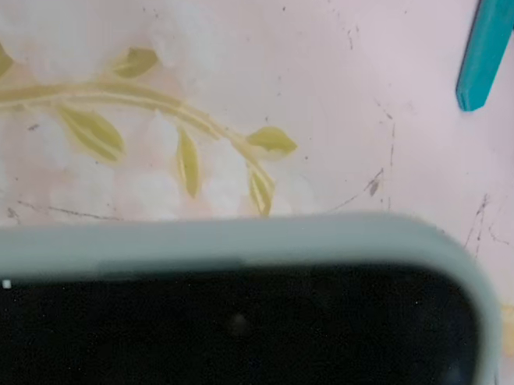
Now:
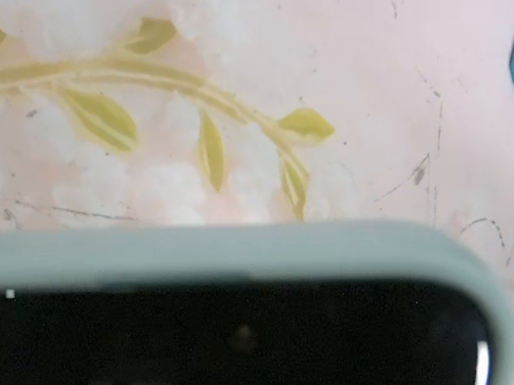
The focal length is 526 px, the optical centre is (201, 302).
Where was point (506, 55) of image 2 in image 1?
[452, 83]
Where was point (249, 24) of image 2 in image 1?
[221, 54]
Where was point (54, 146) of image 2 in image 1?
[52, 155]
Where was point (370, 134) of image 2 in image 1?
[329, 150]
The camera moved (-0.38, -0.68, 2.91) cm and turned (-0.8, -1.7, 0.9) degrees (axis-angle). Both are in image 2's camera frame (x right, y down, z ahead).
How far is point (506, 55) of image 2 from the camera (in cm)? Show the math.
Match in image 1: (452, 83)
Lens distortion: small, but non-square pixels can throw off triangulation
Depth ≈ 27.3 cm
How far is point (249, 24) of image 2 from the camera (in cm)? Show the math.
Match in image 1: (221, 54)
Lens distortion: small, but non-square pixels can throw off triangulation
Depth ≈ 19.2 cm
